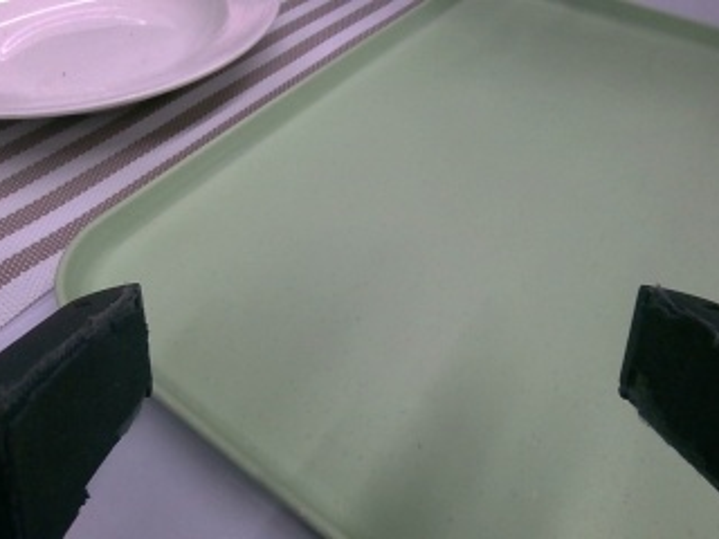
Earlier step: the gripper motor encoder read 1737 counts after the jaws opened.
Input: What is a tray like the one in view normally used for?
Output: Carrying or serving food
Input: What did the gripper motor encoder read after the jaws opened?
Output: The gripper motor encoder read 1737 counts.
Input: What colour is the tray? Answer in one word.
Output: Green
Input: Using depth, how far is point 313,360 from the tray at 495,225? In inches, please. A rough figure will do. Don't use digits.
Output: four inches
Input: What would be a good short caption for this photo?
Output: Gripper above an empty tray
